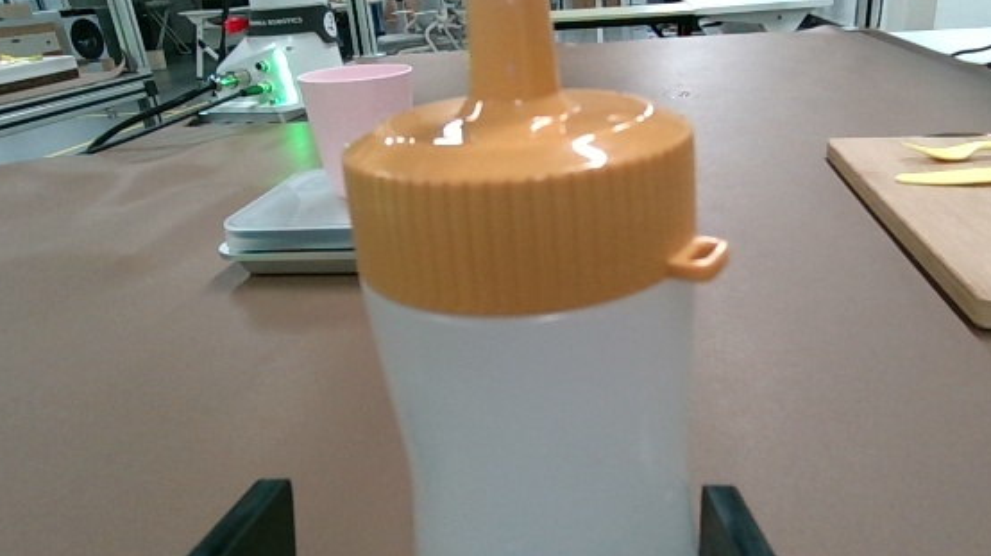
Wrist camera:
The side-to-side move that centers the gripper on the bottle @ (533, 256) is 0.8 centimetres to the right.
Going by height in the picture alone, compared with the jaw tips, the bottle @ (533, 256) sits higher.
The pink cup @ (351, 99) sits 33.2 centimetres from the gripper's fingertips.
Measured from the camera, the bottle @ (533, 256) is 9.3 centimetres away.
